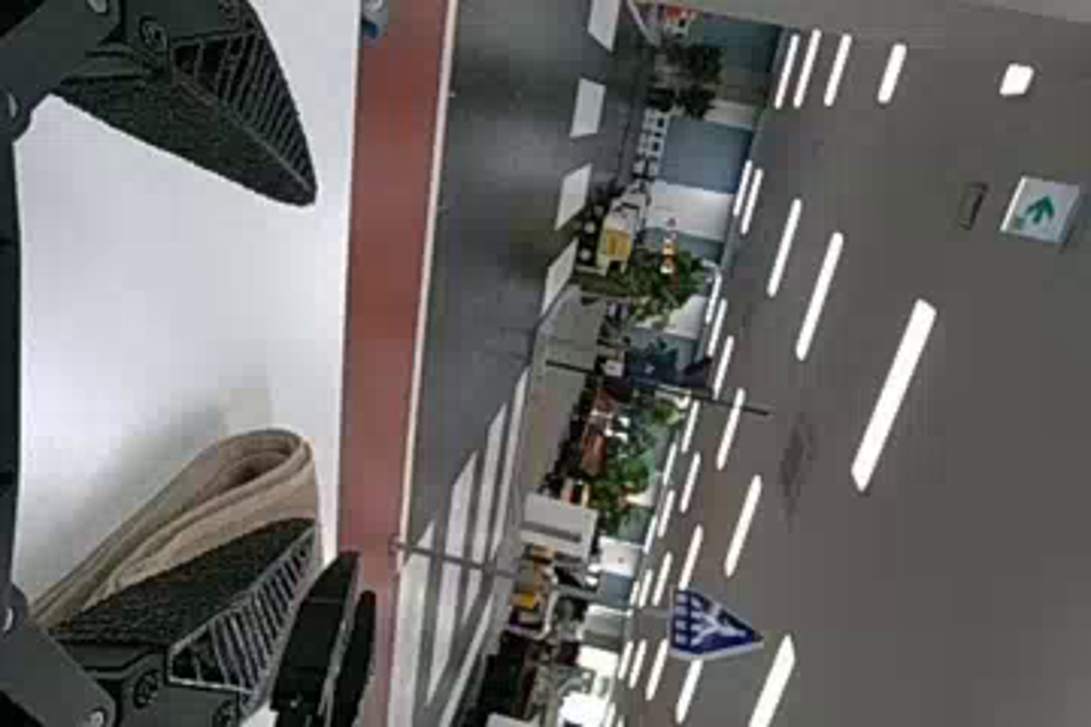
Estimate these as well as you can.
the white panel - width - 0.25 m
